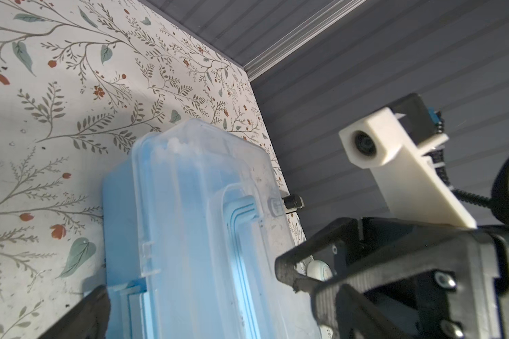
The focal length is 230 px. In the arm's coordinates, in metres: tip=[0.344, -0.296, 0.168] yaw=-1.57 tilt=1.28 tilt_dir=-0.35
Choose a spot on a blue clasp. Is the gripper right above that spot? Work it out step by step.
Blue clasp: pixel (135, 302)
Going straight down, the gripper lands at: (65, 326)
Gap right in the picture ≈ 0.004 m
Gap up in the picture ≈ 0.007 m
Picture right, in the arm's axes = (cos(yaw), sin(yaw)) = (cos(-1.57), sin(-1.57)) = (0.001, -1.000)
Picture up, in the arm's axes = (-sin(yaw), cos(yaw)) = (1.000, 0.001)
Move = gap right × picture right + gap up × picture up = 0.004 × (0.001, -1.000) + 0.007 × (1.000, 0.001) = (0.007, -0.004) m
Target = tip + move = (0.344, -0.296) + (0.007, -0.004) = (0.351, -0.300) m
Distance to move = √(0.007² + (-0.004)²) = 0.008 m
Lined up (within 0.02 m)? 0.008 < 0.02, so yes
